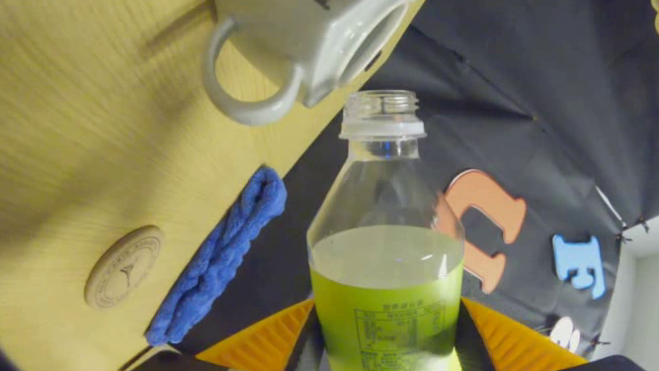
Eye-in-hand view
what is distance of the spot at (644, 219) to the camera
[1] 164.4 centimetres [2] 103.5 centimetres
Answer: 2
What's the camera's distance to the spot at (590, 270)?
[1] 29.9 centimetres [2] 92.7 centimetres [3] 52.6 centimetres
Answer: 2
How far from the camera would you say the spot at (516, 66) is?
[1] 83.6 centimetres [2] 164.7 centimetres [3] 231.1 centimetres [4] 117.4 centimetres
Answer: 1
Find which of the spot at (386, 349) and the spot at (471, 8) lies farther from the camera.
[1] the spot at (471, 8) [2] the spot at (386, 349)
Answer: 1
